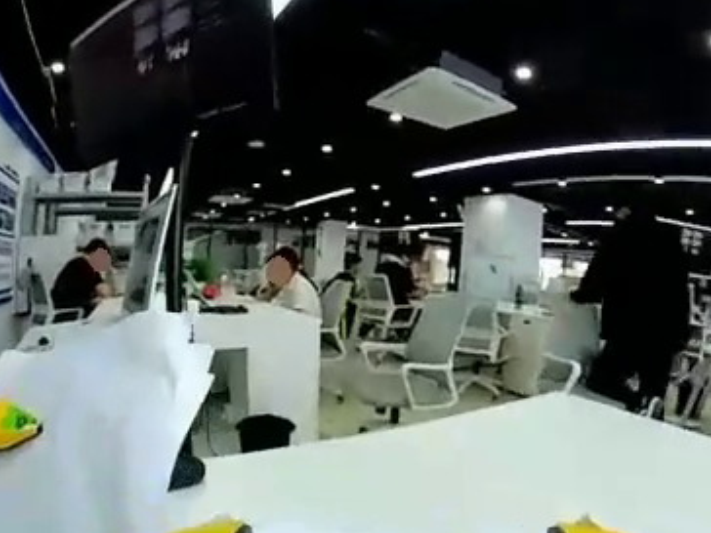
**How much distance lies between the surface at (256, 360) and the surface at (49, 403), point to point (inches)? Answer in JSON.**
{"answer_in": 72}

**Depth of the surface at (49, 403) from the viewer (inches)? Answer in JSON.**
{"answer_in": 7}

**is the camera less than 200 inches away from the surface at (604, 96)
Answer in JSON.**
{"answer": true}

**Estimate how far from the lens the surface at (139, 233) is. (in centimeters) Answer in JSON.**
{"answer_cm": 79}

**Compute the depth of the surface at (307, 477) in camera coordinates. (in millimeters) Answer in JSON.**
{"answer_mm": 467}

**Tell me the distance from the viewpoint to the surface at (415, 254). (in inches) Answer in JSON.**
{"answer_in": 207}

